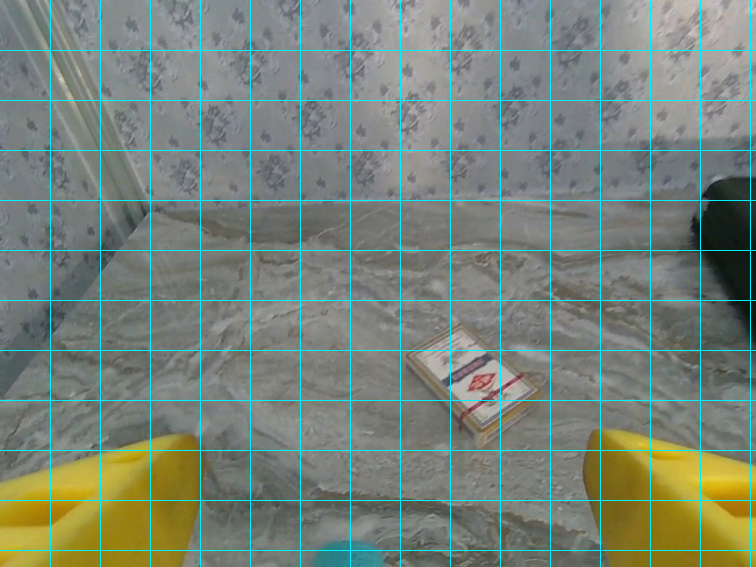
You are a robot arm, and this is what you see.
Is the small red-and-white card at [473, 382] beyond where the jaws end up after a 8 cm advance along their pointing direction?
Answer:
Yes
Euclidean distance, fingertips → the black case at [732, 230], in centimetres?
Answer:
About 43.7 cm
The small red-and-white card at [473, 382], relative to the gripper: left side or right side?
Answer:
Right
